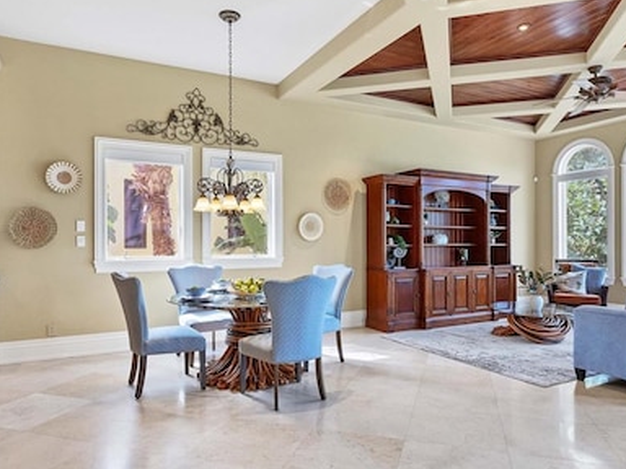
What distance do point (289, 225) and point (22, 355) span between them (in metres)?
3.18

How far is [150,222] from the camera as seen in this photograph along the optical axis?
5.57m

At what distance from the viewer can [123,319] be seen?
5404mm

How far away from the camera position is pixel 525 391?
152 inches

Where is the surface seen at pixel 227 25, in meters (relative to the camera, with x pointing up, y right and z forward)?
(1.99, -0.80, 4.51)

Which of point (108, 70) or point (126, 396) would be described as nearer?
point (126, 396)

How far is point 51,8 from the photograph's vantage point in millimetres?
4246

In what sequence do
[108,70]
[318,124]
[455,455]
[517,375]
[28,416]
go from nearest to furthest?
[455,455]
[28,416]
[517,375]
[108,70]
[318,124]

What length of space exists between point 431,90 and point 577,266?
3.49 meters

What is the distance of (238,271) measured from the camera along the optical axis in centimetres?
595

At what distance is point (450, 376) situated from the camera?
4307 millimetres

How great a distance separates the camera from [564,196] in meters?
8.08

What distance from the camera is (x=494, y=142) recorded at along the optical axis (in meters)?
8.04

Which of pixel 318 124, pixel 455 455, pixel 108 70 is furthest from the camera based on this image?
pixel 318 124

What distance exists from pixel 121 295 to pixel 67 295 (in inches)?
63.4

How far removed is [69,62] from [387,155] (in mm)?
4174

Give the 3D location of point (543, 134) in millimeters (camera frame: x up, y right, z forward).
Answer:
(1733, 3987, 8018)

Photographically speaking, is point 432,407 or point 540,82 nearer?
point 432,407

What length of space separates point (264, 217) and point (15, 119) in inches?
112

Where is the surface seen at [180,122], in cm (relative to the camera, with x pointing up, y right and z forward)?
(131, -154, 562)

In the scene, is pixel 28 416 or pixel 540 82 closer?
pixel 28 416

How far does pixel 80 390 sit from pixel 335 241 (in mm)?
3554

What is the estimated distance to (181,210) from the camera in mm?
5672
